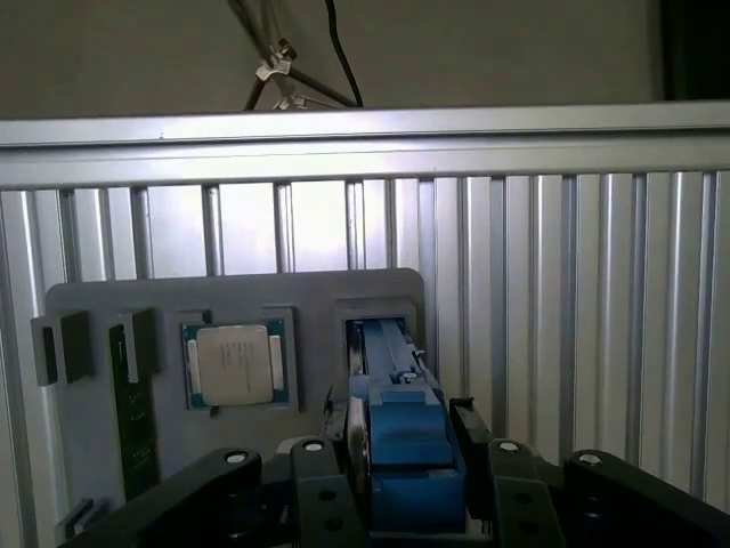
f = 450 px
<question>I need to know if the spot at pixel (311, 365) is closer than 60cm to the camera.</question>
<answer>yes</answer>
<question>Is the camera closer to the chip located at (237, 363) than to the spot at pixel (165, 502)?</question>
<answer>no</answer>
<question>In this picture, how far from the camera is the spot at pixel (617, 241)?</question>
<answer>25.4cm</answer>
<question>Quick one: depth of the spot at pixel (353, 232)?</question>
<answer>25.0cm</answer>
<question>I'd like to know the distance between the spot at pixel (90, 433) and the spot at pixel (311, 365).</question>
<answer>12.9cm</answer>
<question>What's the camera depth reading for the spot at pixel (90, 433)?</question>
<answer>24.7cm</answer>
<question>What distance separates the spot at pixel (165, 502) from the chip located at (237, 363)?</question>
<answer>14.7cm</answer>
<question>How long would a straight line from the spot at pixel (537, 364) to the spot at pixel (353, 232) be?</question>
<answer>13.0cm</answer>
